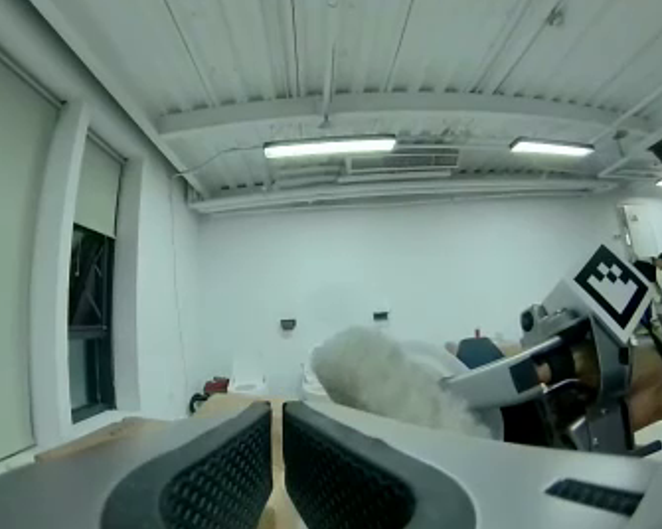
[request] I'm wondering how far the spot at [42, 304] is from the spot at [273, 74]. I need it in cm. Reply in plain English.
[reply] Roughly 214 cm.
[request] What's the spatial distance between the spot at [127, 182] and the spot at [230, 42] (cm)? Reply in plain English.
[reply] Approximately 141 cm.
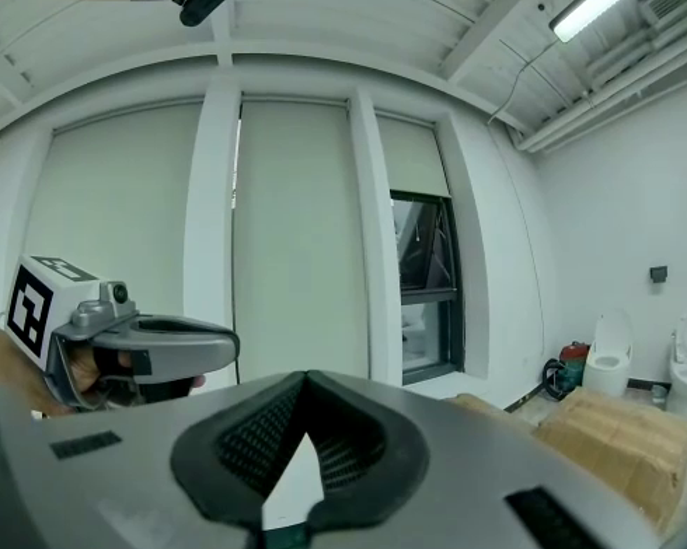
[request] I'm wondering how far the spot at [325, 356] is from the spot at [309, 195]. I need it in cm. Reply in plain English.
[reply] Roughly 95 cm.
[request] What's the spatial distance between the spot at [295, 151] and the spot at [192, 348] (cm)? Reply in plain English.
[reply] Approximately 136 cm.
